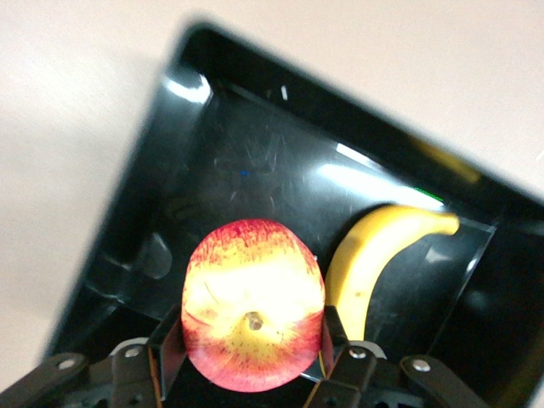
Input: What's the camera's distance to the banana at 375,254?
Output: 26.9 centimetres
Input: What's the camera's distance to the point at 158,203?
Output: 28.9 centimetres
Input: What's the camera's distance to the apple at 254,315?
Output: 13.7 centimetres
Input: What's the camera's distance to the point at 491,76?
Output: 29.7 centimetres
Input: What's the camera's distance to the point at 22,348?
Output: 29.9 centimetres
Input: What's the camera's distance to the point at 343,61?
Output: 28.5 centimetres
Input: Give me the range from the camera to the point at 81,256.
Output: 29.2 centimetres
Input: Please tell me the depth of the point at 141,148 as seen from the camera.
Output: 20.4 centimetres
